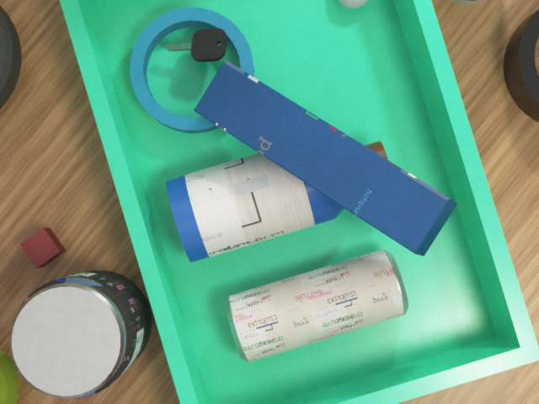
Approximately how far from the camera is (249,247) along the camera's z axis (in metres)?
0.772

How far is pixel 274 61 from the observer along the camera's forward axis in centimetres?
77.6

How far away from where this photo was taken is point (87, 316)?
64.0cm

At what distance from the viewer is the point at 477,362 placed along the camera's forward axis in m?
0.698

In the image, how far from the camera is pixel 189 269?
2.531ft

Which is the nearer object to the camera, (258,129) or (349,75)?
(258,129)

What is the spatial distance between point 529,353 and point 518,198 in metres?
0.137

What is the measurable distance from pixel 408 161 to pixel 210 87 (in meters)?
0.179

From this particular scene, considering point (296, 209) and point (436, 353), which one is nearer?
point (296, 209)

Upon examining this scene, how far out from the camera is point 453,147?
2.363ft

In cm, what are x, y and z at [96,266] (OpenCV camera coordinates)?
(-13.9, 5.2, 77.5)

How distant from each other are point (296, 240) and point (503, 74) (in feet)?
0.704

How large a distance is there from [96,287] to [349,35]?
290 mm

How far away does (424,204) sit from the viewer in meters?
0.641

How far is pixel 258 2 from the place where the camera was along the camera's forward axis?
2.550 ft

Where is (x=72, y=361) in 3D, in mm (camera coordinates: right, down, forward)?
(-131, 106, 640)

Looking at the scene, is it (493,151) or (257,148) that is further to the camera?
(493,151)
